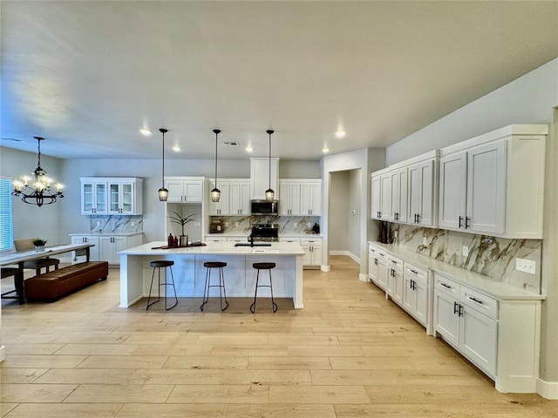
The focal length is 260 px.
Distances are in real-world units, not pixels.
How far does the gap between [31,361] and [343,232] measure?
7.87 meters

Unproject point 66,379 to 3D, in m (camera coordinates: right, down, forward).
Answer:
(-2.06, 1.66, 2.57)

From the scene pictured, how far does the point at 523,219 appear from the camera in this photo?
2402 mm

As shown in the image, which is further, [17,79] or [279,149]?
[279,149]

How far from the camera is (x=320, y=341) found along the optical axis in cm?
328

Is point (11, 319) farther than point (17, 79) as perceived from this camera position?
Yes

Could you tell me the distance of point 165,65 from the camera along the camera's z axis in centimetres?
243

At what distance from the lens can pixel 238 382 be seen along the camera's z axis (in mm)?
2512

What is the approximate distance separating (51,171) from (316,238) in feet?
24.1

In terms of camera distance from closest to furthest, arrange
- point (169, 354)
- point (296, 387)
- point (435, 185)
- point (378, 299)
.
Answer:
point (296, 387)
point (169, 354)
point (435, 185)
point (378, 299)

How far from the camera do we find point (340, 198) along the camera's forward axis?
29.3 ft

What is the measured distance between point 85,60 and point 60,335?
3.32 m

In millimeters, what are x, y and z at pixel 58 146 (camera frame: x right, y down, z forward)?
(-4916, -1392, 5898)

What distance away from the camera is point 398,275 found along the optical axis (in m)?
4.24

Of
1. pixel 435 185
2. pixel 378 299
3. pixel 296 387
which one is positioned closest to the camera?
pixel 296 387

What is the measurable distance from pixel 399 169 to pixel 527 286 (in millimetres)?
2428

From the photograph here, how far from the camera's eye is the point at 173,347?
3125mm

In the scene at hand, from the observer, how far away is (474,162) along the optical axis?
2832 mm

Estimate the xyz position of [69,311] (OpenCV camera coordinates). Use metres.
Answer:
(-3.32, 1.62, 4.18)

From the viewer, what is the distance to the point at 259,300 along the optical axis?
4684mm

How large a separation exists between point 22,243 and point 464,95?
25.8 feet

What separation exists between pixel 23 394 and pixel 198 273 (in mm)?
2662

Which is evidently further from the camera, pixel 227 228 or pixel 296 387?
pixel 227 228
